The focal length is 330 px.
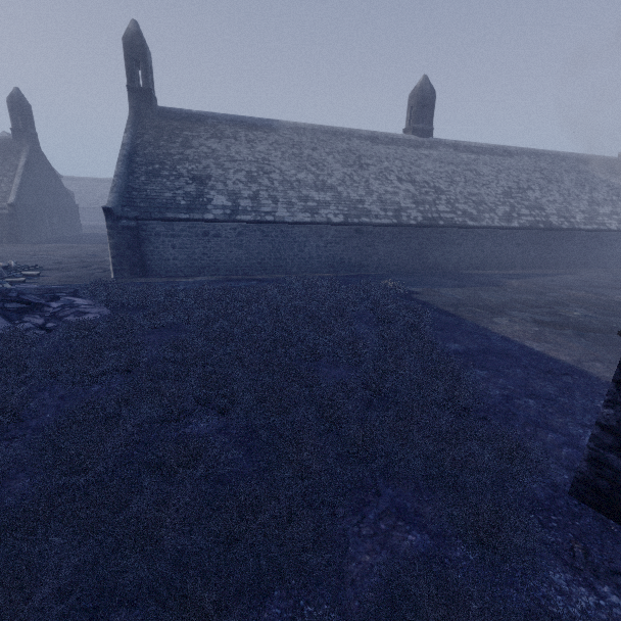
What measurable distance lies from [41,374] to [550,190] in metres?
31.4

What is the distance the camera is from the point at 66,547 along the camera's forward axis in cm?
299

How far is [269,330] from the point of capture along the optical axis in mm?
8776

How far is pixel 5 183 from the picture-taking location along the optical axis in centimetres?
2803

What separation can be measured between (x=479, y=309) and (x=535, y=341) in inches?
126

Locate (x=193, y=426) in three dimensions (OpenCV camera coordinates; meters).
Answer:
(-1.87, 1.86, 5.23)

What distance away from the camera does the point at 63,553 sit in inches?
117

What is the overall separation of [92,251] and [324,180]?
18.1 m

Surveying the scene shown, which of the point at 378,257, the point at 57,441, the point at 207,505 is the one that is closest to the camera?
the point at 207,505

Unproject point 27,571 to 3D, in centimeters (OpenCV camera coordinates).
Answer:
(-223, 205, 257)

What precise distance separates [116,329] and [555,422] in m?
9.75

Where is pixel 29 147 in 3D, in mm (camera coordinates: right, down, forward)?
(-25870, -14970, 30351)

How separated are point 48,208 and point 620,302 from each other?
45.2 meters

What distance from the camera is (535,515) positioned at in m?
3.83

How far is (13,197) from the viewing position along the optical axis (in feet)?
89.2

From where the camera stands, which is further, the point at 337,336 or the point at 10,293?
the point at 10,293

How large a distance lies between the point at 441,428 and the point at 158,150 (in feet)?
64.6

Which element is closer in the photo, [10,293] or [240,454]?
[240,454]

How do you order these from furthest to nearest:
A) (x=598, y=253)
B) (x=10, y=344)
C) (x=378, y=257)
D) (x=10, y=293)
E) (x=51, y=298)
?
(x=598, y=253), (x=378, y=257), (x=51, y=298), (x=10, y=293), (x=10, y=344)

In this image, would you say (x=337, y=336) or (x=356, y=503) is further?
(x=337, y=336)

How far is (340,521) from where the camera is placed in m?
3.36

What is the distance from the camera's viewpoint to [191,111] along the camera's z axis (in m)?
20.4

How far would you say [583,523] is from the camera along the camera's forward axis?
374cm
